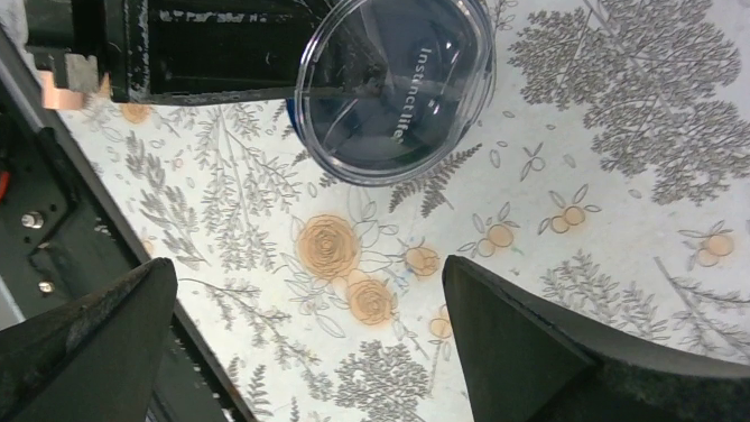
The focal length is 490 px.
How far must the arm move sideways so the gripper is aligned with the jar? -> Right 3 cm
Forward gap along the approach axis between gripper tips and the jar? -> 6 cm
